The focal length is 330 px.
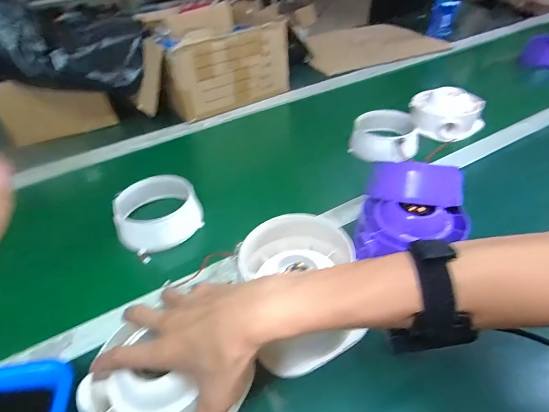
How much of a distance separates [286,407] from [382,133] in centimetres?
47.4

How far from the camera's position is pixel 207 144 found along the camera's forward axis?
0.823 meters

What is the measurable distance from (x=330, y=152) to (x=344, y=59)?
16.04 inches

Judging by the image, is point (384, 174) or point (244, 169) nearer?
point (384, 174)

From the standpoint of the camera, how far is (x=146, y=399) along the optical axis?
0.910ft

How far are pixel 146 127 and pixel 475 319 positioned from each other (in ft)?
2.505

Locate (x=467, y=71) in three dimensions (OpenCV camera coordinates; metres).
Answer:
(0.665, -0.464, 1.147)

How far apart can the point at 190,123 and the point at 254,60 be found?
21.0cm

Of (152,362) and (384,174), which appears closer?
(152,362)

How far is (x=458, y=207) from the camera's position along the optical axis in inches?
16.98

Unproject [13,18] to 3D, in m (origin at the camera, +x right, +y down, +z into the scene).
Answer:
(-0.449, -0.322, 0.572)

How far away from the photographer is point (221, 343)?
0.251m

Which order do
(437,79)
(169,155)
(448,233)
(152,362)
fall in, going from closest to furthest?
1. (152,362)
2. (448,233)
3. (169,155)
4. (437,79)

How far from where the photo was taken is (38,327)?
0.601 m

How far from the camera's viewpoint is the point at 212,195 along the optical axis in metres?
0.866

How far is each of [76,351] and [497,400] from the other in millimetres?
439

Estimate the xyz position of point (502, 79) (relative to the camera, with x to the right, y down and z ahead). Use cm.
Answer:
(74.2, -41.2, 108.6)

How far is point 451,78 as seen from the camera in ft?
3.871

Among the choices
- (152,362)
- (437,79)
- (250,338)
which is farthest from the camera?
(437,79)

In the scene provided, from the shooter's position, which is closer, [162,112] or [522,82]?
[162,112]

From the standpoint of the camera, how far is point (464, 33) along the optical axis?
156.3 centimetres

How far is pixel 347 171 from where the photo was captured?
3.134 ft

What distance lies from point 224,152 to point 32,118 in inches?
16.14
